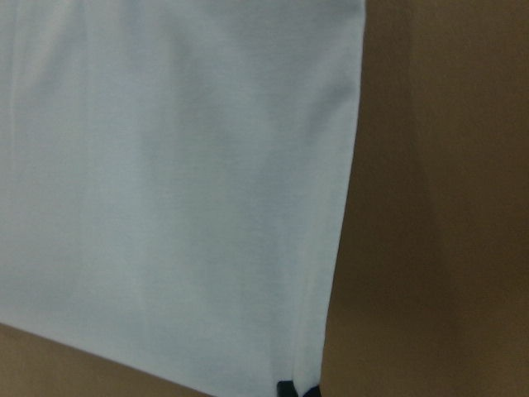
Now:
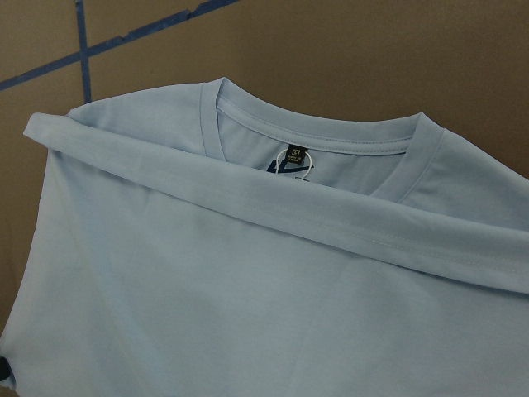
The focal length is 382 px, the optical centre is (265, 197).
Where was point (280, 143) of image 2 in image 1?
out of view
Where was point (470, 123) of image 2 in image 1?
out of view
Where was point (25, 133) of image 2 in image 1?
out of view
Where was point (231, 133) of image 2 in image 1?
out of view
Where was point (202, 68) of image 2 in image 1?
out of view
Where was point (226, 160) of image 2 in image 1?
out of view
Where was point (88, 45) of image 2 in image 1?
out of view
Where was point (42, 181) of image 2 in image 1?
out of view
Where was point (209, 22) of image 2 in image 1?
out of view
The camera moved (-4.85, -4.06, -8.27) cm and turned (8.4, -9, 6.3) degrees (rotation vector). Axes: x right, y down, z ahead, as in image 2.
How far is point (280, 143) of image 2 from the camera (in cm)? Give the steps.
Match in image 1: out of view, so can't triangulate
Depth ≈ 30.4 cm
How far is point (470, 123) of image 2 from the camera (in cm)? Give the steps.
Match in image 1: out of view, so can't triangulate
Depth ≈ 25.7 cm
